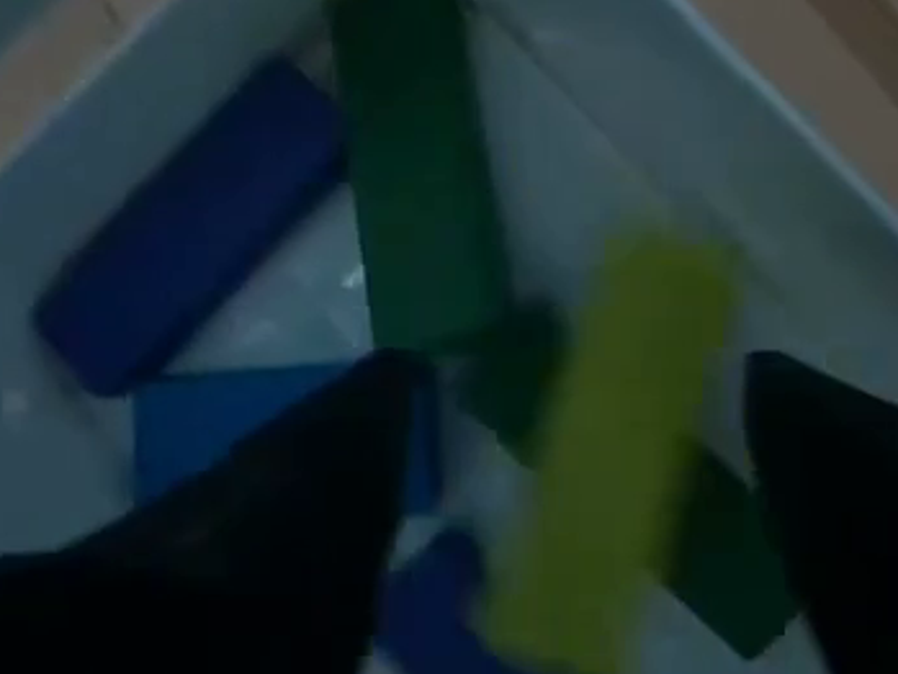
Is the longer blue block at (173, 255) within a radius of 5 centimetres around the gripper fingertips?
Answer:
No
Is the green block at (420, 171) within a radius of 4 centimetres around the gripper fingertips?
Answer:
No
